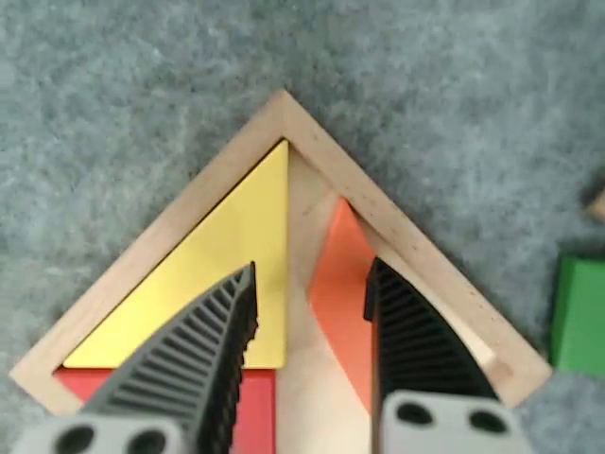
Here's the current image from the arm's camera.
Distance of the yellow triangle at pixel [236, 232] from the lens, in m? Roughly is fine. Answer: 0.11
Ranking the tray at pixel [150, 250] and pixel [477, 382] by distance from the camera, which comes out farther? Answer: tray at pixel [150, 250]
Tell me the distance between the camera and pixel [533, 270]. In m, please. Roughly is fine. Answer: 0.12
How far into the scene is pixel [165, 219], counting from the camera, in m? Roughly is fine. Answer: 0.11
